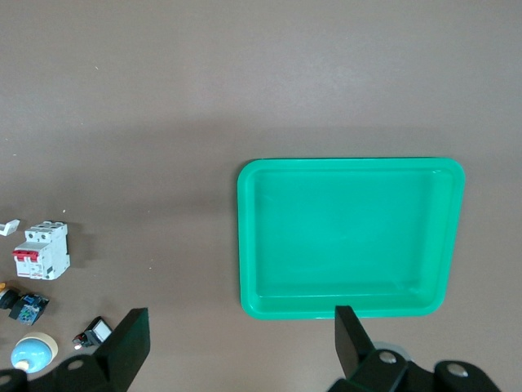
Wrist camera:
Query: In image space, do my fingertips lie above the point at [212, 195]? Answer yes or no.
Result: No
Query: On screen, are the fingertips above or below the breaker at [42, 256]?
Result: Below
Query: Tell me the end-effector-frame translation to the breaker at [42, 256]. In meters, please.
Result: 0.296 m to the left, 0.055 m down and 0.273 m forward
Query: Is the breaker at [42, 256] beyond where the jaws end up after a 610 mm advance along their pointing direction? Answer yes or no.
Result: No
